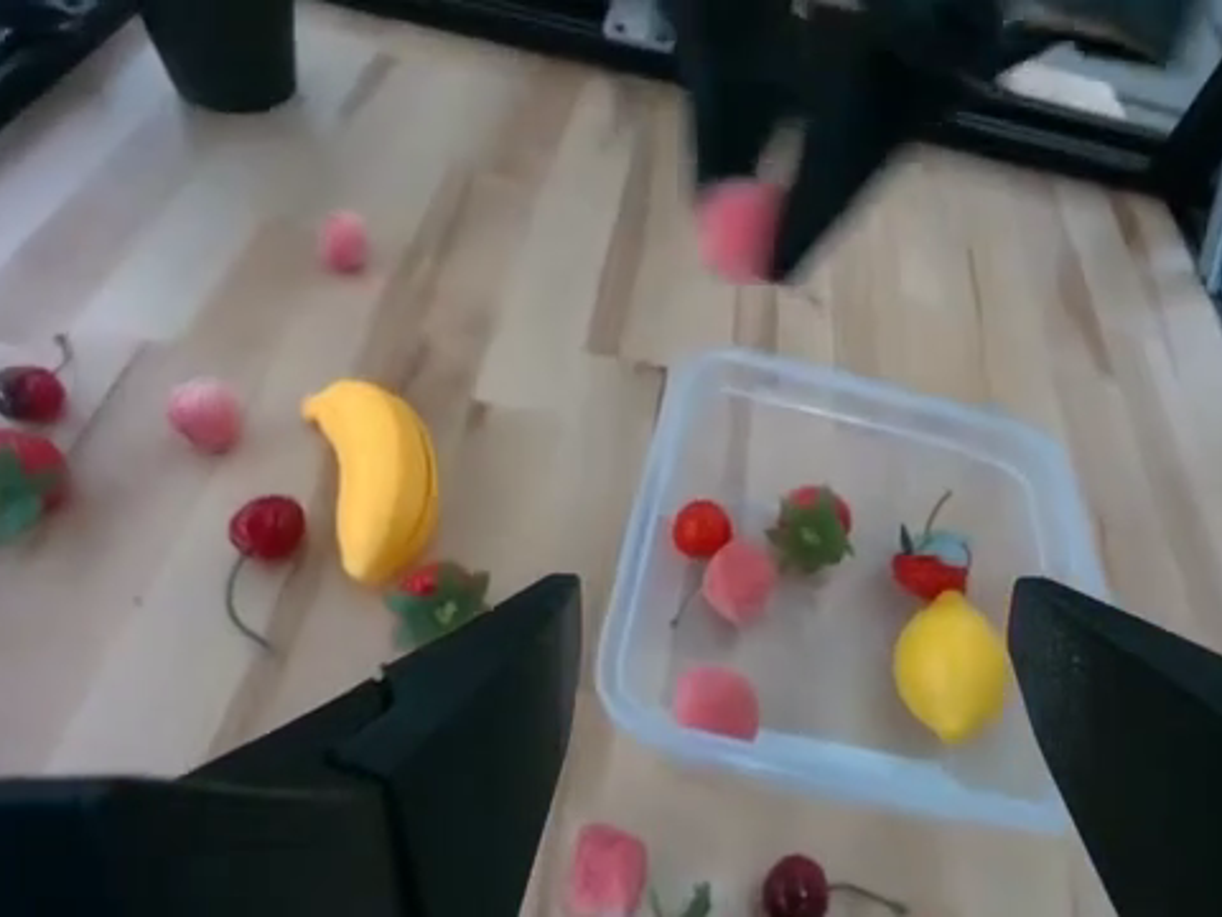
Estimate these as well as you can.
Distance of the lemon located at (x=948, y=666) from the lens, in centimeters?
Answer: About 30.5 centimeters.
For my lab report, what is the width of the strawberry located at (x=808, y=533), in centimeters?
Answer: About 3.4 centimeters.
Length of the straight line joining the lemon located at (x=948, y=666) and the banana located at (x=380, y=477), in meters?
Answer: About 0.225 meters.
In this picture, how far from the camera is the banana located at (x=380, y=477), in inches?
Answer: About 12.4 inches.
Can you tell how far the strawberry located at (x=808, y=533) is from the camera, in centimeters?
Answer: About 33.7 centimeters.
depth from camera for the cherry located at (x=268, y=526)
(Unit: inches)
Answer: About 11.9 inches.
